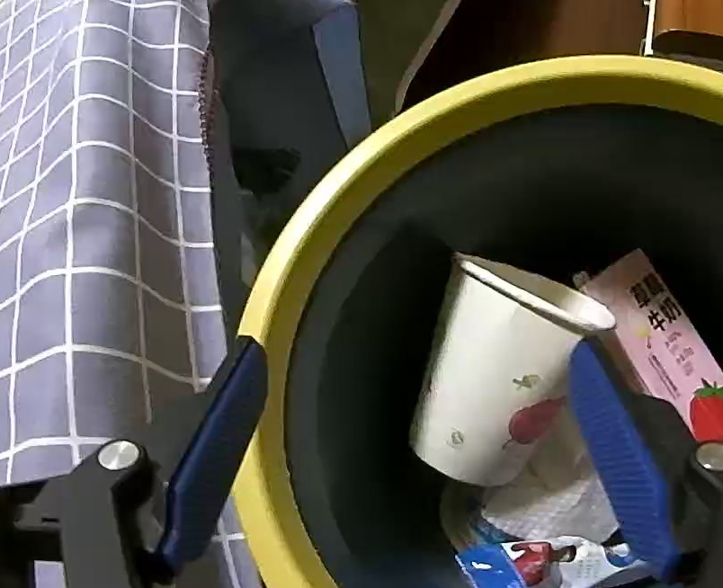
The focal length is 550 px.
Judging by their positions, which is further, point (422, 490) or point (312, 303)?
point (422, 490)

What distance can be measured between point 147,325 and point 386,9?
0.798 meters

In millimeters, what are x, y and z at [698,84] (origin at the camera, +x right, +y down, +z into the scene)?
(122, -73, 163)

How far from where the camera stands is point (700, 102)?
0.546ft

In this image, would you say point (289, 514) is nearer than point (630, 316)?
Yes

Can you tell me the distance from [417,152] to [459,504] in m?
0.167

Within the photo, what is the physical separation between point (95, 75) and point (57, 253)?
90 millimetres

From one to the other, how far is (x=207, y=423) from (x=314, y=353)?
10.8 cm

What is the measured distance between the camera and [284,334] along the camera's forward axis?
0.609 ft

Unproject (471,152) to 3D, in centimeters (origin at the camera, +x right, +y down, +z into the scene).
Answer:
(4.3, -5.5, 20.8)

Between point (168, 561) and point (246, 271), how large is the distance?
18.6 cm

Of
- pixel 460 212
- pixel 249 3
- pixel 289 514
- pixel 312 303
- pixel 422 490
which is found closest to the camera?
pixel 289 514

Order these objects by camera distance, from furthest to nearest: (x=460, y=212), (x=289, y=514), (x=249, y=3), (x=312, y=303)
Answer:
(x=249, y=3), (x=460, y=212), (x=312, y=303), (x=289, y=514)

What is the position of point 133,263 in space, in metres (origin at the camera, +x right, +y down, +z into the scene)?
(-0.078, -0.008, 0.177)

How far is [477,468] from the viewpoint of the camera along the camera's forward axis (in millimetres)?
219

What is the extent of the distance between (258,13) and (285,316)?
25.3cm

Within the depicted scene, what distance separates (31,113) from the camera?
223mm

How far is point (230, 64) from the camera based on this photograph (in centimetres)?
37.0

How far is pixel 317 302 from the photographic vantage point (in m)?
0.200

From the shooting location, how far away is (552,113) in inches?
7.74

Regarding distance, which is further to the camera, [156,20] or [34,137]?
[156,20]

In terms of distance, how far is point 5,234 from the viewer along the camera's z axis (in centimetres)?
18.5

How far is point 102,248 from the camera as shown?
0.168 metres
